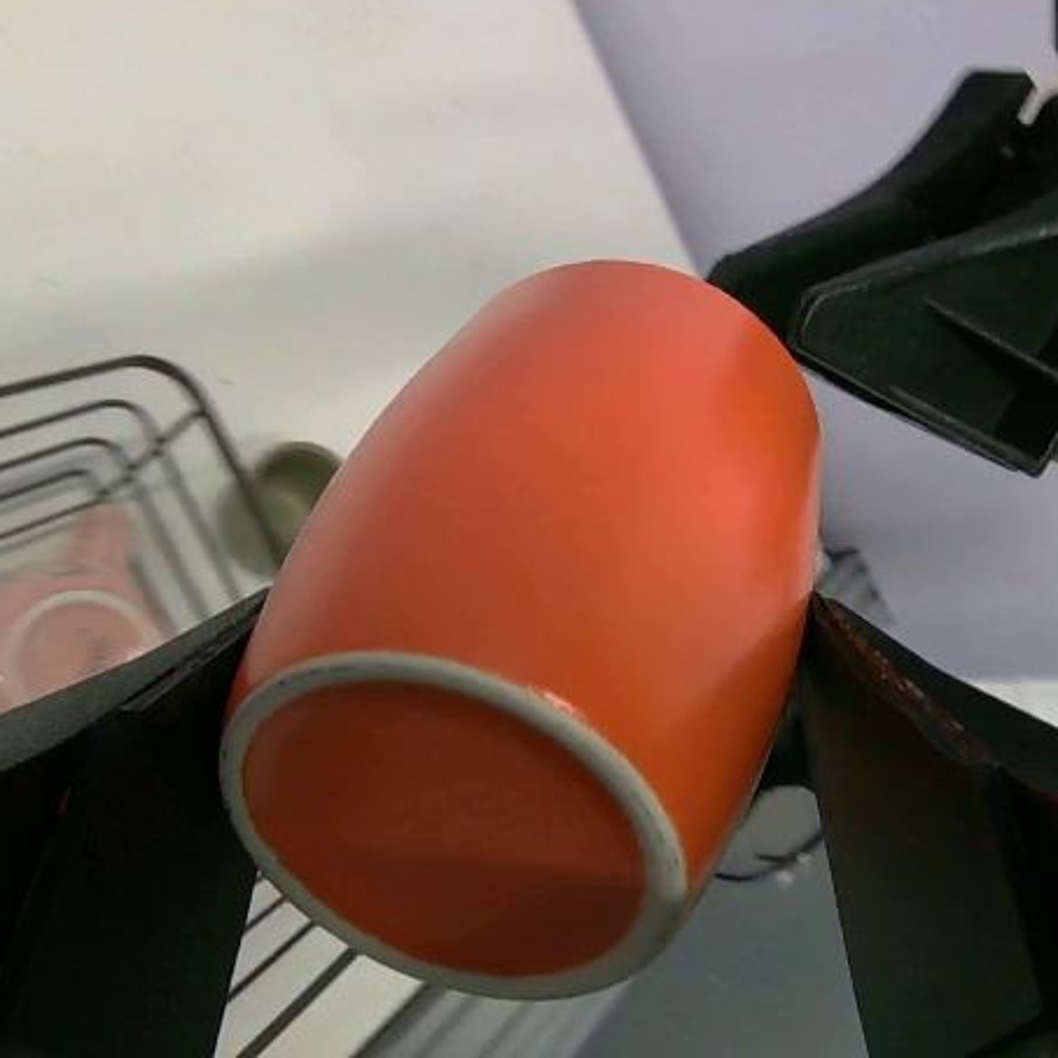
0.037 meters of clearance, enough for the orange mug at (510, 694)?

no

Whats the length of the orange mug at (510, 694)
Answer in m. No need to be exact.

0.12

Give me the range from the camera to the orange mug at (510, 694). Answer in m. No need to be exact.

0.09

